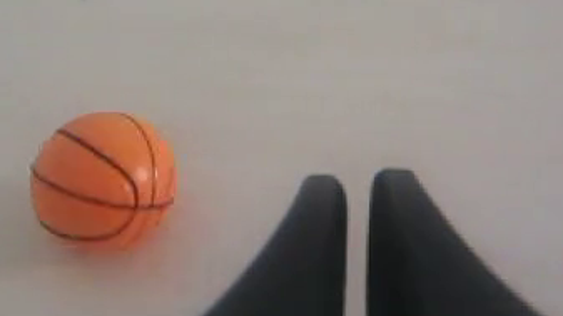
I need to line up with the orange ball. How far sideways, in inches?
4.3in to the left
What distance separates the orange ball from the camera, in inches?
13.8in
